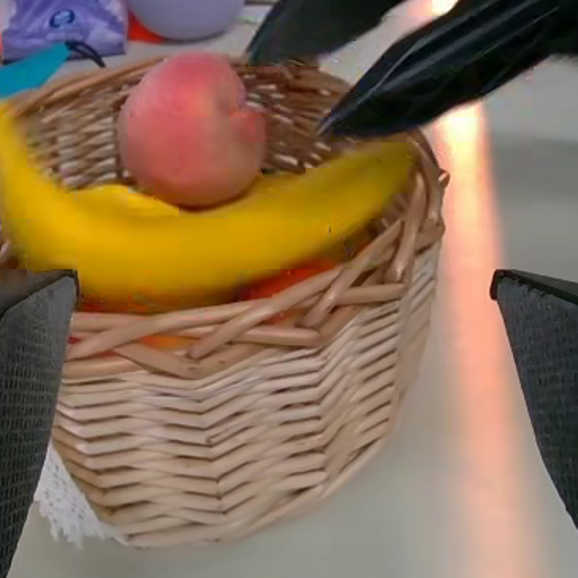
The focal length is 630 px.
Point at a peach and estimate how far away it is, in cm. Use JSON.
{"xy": [189, 129], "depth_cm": 26.8}
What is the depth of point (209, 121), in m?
0.269
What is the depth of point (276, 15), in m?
0.205
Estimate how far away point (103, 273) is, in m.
0.222
